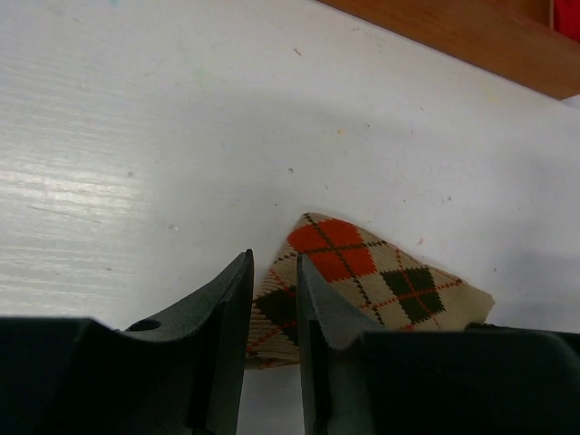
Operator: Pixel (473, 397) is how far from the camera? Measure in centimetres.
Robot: 3.1
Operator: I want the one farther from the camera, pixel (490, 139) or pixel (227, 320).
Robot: pixel (490, 139)
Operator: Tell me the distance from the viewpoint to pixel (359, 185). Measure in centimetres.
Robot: 22.8
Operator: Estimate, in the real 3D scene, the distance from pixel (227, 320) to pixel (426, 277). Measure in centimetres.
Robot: 16.4
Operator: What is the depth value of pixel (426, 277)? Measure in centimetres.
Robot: 22.0
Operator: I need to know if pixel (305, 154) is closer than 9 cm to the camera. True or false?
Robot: False
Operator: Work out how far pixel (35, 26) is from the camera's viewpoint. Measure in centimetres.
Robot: 17.0
